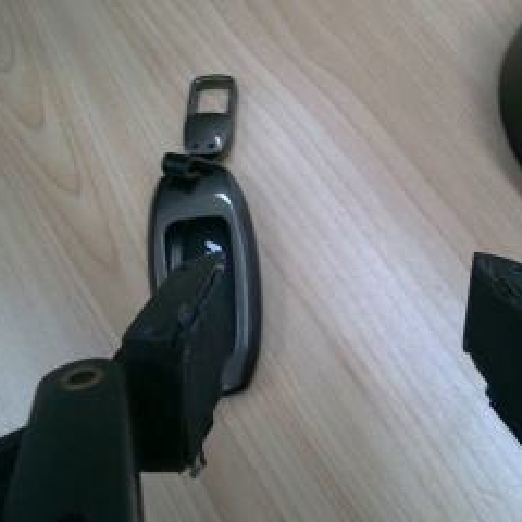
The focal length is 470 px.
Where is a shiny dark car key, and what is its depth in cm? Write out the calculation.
Pixel: (201, 218)
Edge pixels: (150, 240), (254, 232)
Apparent size = √((254 - 150)² + (240 - 232)²) = 104 px
Physical size ≈ 3.9 cm
Distance from the camera = focal length · physical size / apparent size = 470 · 3.9 / 104 = 17.6 cm
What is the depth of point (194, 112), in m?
0.21
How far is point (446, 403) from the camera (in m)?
0.18
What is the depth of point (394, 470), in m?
0.17
